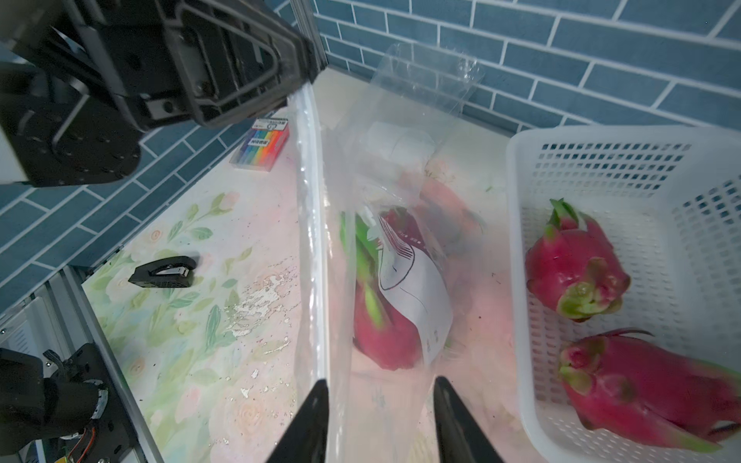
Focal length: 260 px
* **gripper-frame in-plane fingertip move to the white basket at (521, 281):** right 14.9 cm / down 6.6 cm
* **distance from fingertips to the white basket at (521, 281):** 22.9 cm
